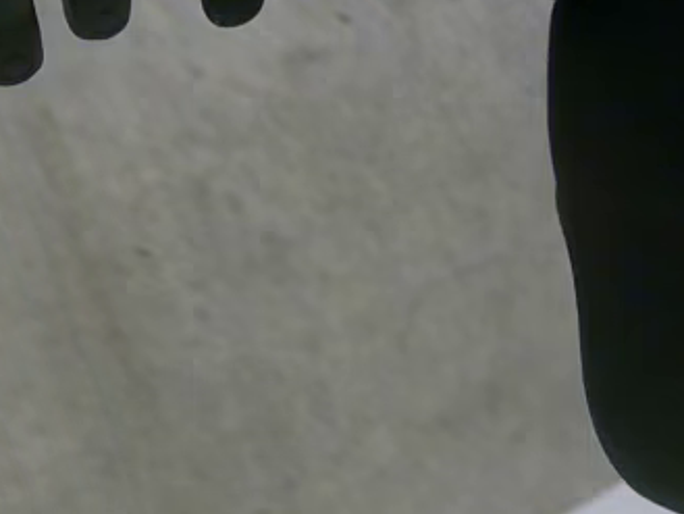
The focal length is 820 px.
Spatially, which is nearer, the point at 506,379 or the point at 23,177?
the point at 23,177

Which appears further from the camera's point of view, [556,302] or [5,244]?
[556,302]

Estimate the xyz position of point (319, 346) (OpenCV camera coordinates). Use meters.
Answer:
(-0.024, 0.090, 0.813)

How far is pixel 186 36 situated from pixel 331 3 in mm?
170

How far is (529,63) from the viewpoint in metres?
0.997

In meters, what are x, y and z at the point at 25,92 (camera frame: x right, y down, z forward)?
(-0.280, -0.145, 0.715)

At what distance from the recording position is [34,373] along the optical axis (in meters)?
0.679

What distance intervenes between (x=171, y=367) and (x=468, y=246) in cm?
36.3

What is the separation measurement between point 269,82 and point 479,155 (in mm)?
258

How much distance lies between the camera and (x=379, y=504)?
32.21 inches

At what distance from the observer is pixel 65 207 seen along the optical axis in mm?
715

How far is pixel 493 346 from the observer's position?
0.915 metres

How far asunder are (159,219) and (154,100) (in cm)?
11.3

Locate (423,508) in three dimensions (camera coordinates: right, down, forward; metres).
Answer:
(0.084, 0.263, 0.842)

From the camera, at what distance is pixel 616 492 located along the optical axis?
0.933m

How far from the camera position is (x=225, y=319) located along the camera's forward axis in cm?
77.0

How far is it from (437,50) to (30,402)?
573 millimetres

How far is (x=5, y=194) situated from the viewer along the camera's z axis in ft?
2.267

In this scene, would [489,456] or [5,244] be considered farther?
[489,456]

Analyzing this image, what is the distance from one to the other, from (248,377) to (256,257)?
11.8 cm

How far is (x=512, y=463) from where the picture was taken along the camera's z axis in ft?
2.966
